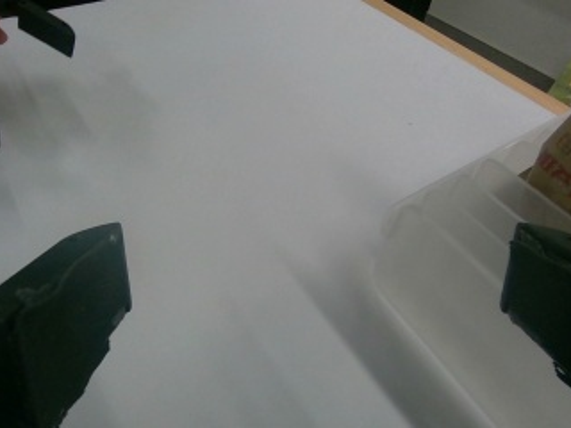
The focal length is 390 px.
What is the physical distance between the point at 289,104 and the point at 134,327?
22.8 centimetres

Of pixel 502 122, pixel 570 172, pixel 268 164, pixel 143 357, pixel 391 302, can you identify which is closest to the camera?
pixel 570 172

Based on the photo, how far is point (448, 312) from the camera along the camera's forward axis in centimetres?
23.0

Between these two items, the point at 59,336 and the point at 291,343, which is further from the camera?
the point at 291,343

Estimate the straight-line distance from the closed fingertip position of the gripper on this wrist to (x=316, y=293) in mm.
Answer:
131

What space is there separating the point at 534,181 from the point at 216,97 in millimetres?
257

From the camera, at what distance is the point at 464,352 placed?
21.8cm

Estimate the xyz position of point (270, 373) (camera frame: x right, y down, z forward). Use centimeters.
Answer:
(-0.8, 8.5, 20.6)

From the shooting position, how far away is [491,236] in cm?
20.5

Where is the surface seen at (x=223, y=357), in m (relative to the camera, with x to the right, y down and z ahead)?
(-0.033, 0.078, 0.210)

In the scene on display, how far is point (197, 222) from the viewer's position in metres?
0.263

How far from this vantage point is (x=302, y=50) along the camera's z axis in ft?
1.333

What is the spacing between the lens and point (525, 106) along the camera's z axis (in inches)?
14.55

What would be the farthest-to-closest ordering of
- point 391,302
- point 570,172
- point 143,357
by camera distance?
point 391,302 > point 143,357 > point 570,172

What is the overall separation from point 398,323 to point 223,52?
31.2 cm

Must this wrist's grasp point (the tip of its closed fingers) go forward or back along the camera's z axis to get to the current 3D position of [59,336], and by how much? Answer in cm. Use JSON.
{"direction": "back", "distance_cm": 4.9}

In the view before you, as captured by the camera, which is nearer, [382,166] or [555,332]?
[555,332]

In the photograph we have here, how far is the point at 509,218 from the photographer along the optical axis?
7.74 inches

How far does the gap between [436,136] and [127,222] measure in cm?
25.7

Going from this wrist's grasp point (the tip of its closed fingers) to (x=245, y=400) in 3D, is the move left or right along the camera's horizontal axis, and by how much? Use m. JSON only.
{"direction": "left", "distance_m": 0.028}

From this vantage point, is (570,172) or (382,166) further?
(382,166)

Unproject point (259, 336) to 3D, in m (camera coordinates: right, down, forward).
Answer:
(-0.015, 0.069, 0.218)

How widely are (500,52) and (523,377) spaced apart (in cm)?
167.4

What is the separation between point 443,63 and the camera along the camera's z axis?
409 mm

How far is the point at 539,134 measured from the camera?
24.0 cm

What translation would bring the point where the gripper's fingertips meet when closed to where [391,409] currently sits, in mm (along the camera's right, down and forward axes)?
(47, 94, 86)

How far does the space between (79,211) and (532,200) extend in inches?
10.94
